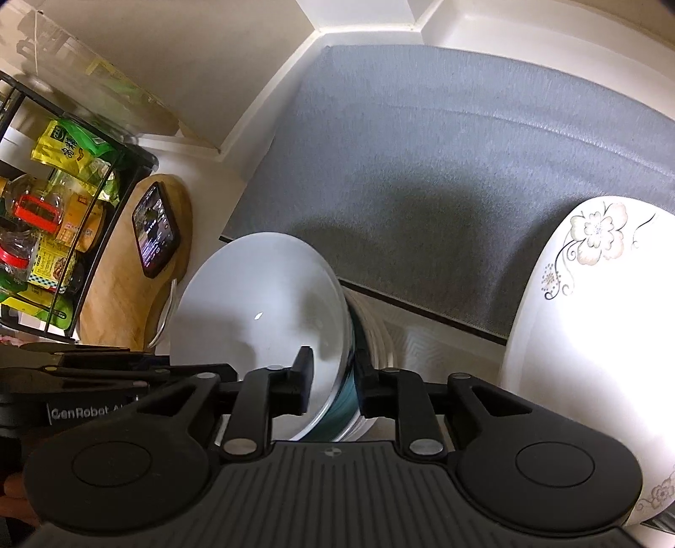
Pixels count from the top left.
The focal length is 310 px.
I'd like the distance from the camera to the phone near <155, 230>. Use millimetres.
370 millimetres.
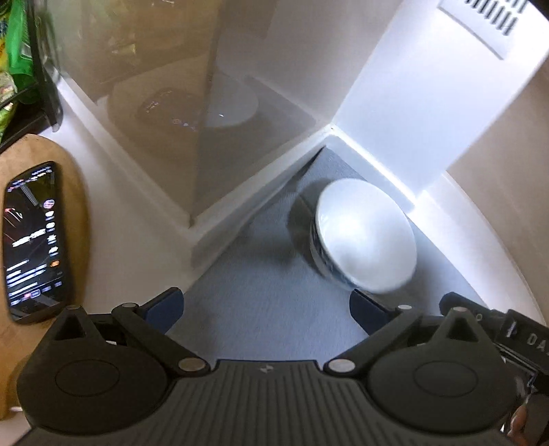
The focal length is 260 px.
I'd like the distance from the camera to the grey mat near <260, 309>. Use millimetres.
197 millimetres.
